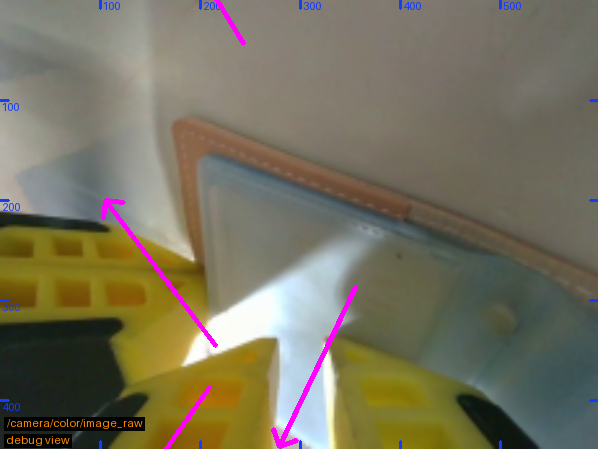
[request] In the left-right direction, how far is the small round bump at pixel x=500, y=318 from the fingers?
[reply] right by 3.5 centimeters
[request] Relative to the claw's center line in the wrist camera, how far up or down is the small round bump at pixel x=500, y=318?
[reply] up by 2.8 centimeters
